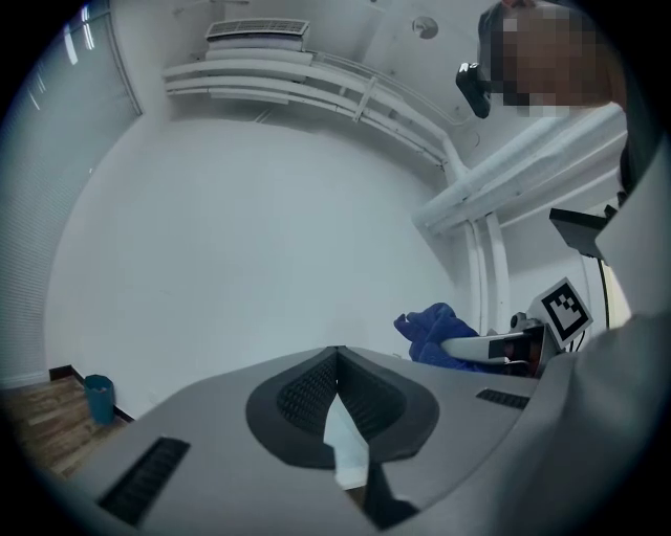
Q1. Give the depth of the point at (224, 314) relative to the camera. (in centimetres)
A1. Around 72.8 centimetres.

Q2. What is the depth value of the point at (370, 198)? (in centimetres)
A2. Roughly 115.8 centimetres from the viewpoint.

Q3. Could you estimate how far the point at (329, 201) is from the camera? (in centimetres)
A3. The point at (329, 201) sits about 104.8 centimetres away.

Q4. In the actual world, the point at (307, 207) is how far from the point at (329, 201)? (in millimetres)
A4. Roughly 167 millimetres in a straight line.

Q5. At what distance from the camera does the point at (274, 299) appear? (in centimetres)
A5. It's about 82.0 centimetres away.

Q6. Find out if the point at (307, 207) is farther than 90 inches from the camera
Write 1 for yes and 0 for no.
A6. 0

